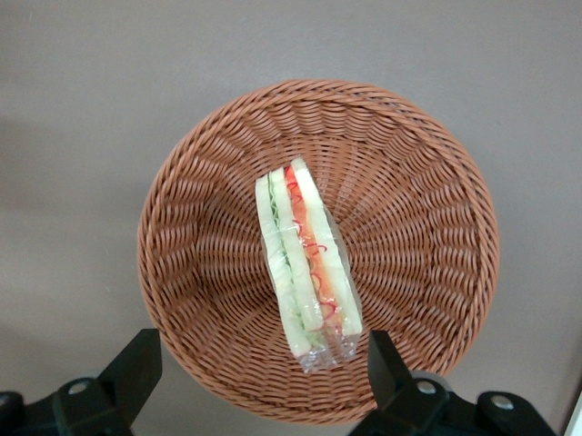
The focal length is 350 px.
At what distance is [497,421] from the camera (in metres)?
0.089

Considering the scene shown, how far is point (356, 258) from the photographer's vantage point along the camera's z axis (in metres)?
0.320

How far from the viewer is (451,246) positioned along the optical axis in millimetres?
306

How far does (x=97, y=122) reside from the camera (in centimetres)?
32.2

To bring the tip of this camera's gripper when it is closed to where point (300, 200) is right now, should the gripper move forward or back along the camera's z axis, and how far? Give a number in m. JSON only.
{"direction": "forward", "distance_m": 0.101}

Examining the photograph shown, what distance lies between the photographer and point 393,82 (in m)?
0.309

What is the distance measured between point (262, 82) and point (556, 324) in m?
0.370

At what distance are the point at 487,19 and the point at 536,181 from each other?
0.489ft

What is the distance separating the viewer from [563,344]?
0.354 m

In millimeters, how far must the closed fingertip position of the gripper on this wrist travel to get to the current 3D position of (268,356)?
198

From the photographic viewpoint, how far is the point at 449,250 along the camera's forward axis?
1.005ft

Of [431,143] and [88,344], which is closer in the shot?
[431,143]

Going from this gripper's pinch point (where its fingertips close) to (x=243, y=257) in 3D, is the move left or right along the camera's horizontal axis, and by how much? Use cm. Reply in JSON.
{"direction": "left", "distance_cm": 3.4}

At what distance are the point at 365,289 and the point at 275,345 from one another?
0.342 feet

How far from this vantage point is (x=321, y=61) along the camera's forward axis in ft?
1.008

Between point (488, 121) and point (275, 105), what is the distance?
0.194 meters

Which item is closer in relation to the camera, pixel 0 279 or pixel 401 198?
pixel 401 198

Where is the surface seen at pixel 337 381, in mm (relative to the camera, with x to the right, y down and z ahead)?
(42, 150, 333)

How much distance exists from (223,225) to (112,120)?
0.140m

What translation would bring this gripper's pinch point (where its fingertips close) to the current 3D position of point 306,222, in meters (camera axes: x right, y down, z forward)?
(0.022, -0.053, 0.091)

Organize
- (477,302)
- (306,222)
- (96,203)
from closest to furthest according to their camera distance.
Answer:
(306,222) < (477,302) < (96,203)

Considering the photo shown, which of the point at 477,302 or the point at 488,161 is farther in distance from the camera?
the point at 488,161

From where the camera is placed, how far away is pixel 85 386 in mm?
106

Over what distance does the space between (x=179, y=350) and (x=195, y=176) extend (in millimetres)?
149

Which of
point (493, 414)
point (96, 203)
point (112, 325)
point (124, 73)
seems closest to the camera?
point (493, 414)

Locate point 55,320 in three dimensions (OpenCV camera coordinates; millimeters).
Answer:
(-246, 101, 362)

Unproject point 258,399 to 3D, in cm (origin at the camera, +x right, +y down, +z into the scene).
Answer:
(-3.2, 16.0, 31.8)
